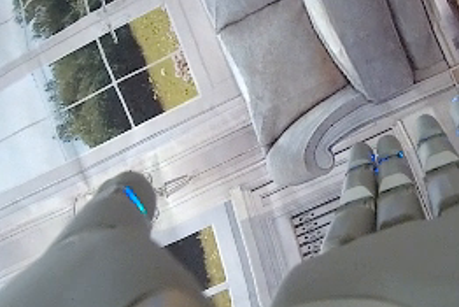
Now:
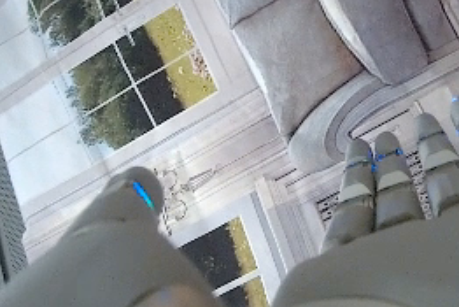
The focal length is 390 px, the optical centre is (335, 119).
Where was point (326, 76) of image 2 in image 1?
[310, 88]
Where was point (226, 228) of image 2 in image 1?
[197, 237]
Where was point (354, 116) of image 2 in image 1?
[336, 131]
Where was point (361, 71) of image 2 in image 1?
[346, 85]
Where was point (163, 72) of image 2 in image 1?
[145, 73]
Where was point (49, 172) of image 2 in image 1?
[22, 166]
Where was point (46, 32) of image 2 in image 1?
[30, 23]
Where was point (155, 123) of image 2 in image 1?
[133, 124]
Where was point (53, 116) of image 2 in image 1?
[30, 109]
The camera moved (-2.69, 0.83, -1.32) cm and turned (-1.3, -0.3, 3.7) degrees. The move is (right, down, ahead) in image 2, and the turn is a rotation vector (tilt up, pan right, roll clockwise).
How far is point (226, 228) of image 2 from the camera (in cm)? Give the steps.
Same point in image 1: (197, 237)
Lens distortion: small, but non-square pixels can throw off triangulation
Depth ~ 64.7 cm
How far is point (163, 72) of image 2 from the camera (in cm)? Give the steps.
Same point in image 1: (145, 73)
Lens distortion: small
Corrected for the turn = (145, 73) rotated by (1.3, 0.3, -3.7) degrees = (144, 76)
Disparity in x = 144 - 163 = -19 px
Pixels from centre = 144 - 335 = -191 px
Depth = (focal length * move right - pixels from centre * move ahead) / disparity = (390 * (-2.69) - (-191) * (-1.32)) / (-19) = (-1049.1 - 252.12) / (-19) = -1301.22 / (-19) = 68.5 cm
